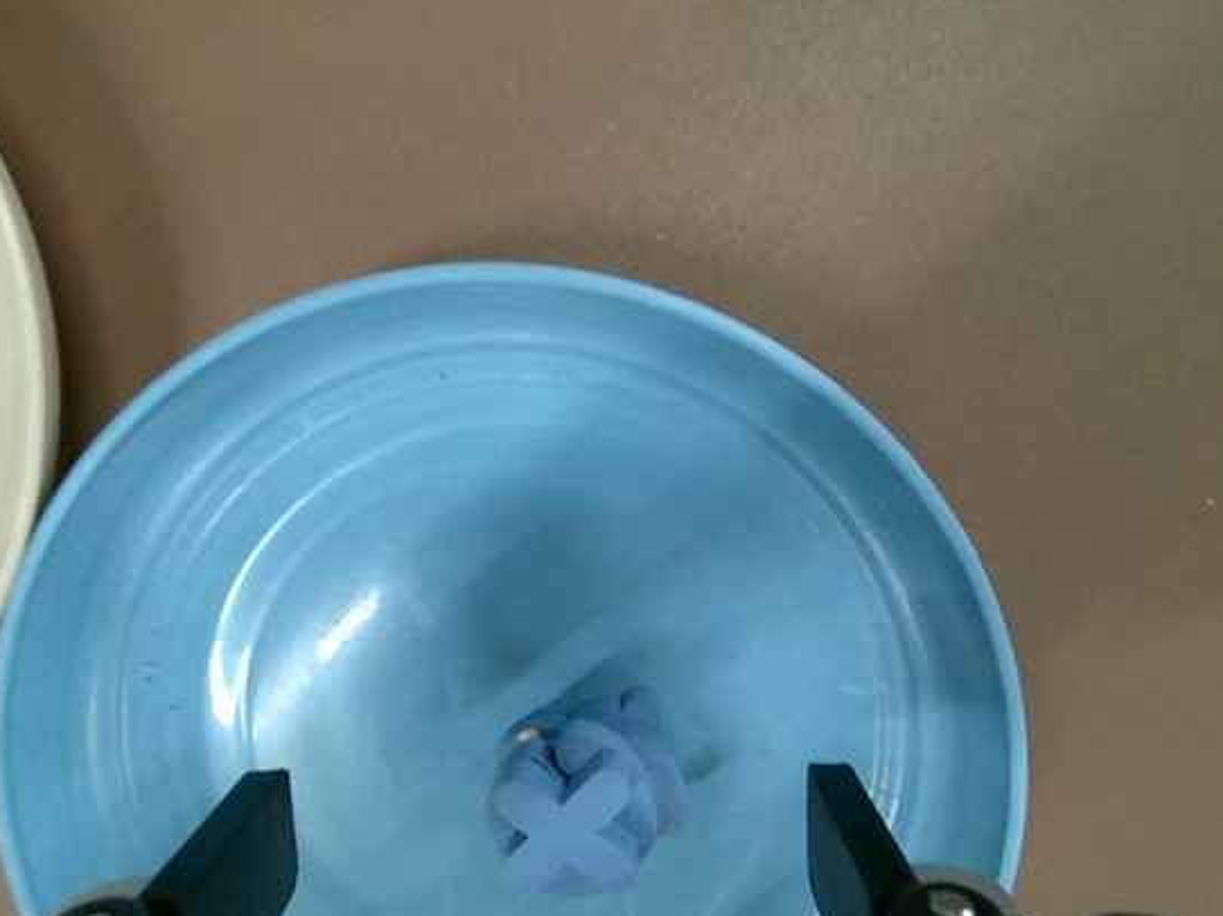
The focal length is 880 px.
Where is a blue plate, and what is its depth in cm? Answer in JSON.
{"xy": [438, 499], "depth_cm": 18.3}
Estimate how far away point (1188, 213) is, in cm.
17.3
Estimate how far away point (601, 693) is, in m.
0.188
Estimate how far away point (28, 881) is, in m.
0.172
